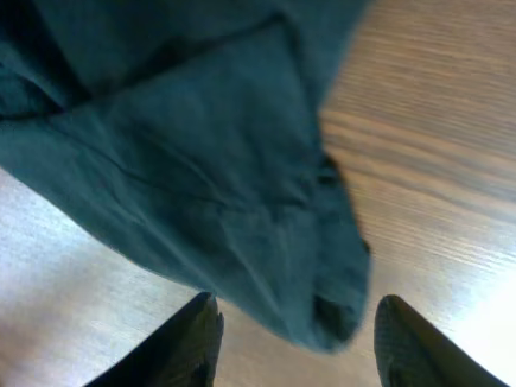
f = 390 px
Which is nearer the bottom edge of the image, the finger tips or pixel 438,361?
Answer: pixel 438,361
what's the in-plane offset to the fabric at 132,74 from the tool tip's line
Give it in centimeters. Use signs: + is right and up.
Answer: -9.1, 3.3
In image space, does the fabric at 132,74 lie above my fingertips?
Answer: yes
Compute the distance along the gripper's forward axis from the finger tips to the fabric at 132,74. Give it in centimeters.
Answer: 14.1
